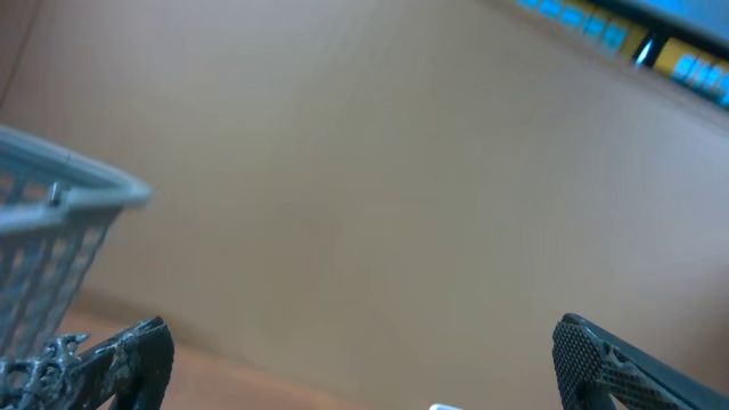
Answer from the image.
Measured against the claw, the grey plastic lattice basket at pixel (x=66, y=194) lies left.
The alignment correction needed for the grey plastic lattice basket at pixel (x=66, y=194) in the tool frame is 7.8 in to the left and 1.1 in down.
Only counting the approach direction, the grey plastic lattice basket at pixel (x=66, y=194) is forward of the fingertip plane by 5.9 in.
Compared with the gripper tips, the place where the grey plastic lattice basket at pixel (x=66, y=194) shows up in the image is higher.
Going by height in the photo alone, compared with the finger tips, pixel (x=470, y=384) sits lower.
